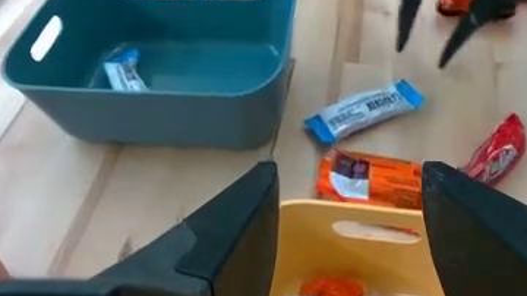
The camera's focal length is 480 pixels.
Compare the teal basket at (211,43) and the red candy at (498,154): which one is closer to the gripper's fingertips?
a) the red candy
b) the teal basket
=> a) the red candy
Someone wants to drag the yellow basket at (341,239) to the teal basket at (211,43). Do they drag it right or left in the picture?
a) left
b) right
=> a) left
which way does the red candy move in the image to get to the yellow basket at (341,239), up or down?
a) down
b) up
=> a) down
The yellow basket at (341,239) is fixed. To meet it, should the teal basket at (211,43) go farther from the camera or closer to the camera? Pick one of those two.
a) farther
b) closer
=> b) closer
